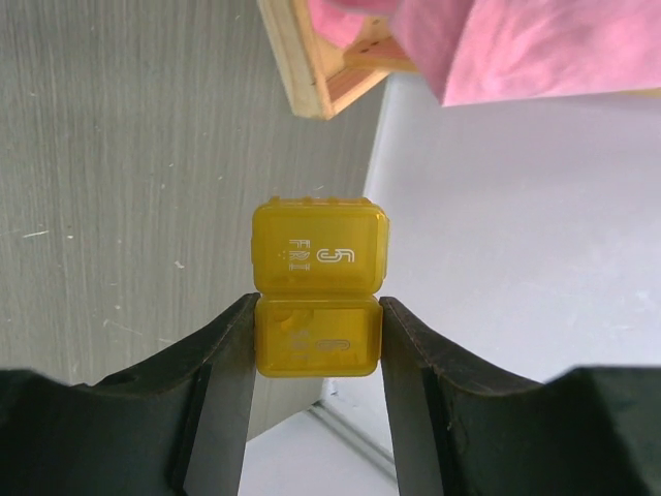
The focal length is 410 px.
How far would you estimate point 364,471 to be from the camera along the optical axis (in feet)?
2.253

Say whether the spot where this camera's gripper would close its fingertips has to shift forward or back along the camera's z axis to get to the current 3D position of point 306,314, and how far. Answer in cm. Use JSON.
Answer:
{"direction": "back", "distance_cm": 2.5}

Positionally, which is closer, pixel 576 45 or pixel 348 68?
pixel 576 45

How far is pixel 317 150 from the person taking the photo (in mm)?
527

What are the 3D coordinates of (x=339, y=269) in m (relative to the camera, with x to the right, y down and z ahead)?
(0.004, 0.005, 0.124)

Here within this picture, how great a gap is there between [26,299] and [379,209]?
0.340m

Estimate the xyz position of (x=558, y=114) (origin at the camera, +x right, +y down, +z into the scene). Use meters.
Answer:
(0.281, -0.167, 0.484)

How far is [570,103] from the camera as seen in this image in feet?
1.556

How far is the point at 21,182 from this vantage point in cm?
30.1

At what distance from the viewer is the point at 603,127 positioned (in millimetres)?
458

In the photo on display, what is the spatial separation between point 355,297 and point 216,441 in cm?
5.8

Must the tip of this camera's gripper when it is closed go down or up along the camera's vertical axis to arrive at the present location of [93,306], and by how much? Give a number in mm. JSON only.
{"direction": "down", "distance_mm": 32}

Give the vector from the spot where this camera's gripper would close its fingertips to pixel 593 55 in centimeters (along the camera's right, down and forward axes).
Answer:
(11.3, -10.0, 1.7)

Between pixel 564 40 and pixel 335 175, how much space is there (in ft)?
1.362

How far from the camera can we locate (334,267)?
0.404 ft

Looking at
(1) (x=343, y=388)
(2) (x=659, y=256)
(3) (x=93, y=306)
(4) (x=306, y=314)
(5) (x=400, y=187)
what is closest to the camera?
(4) (x=306, y=314)

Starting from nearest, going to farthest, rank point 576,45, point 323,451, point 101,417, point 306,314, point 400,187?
point 101,417, point 306,314, point 576,45, point 400,187, point 323,451

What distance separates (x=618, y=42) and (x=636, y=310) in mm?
420

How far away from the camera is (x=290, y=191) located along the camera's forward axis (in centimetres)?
51.7

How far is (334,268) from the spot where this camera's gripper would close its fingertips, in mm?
30

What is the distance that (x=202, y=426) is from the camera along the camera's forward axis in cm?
7.9

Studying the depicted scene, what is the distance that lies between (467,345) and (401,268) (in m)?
0.153

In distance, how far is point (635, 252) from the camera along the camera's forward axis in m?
0.457

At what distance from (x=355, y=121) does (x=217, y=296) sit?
301mm

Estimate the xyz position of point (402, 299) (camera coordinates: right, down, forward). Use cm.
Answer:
(12.5, 7.5, 65.9)

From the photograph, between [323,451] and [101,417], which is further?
[323,451]

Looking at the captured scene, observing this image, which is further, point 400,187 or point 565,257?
point 400,187
